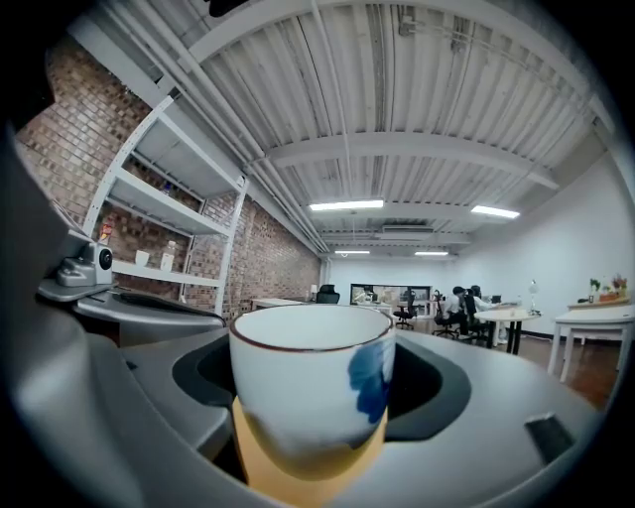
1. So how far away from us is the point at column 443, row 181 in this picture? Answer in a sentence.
The estimated depth of the point at column 443, row 181 from the camera is 1.90 m.
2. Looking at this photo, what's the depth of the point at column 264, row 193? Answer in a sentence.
The z-distance from the camera to the point at column 264, row 193 is 2.35 m.
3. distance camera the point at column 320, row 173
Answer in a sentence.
The camera's distance to the point at column 320, row 173 comes out to 2.23 m.
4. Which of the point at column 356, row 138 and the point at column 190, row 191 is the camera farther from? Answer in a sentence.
Given the point at column 356, row 138 and the point at column 190, row 191, the farther one from the lens is the point at column 356, row 138.
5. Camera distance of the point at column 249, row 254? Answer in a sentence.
The camera's distance to the point at column 249, row 254 comes out to 2.11 m.
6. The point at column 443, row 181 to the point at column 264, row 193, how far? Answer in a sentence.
Measured point to point, the point at column 443, row 181 and the point at column 264, row 193 are 3.01 m apart.
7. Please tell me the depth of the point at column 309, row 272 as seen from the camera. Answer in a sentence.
The point at column 309, row 272 lies at roughly 4.57 m from the camera.
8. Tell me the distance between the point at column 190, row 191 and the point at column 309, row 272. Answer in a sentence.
The vector from the point at column 190, row 191 to the point at column 309, row 272 has a length of 3.77 m.
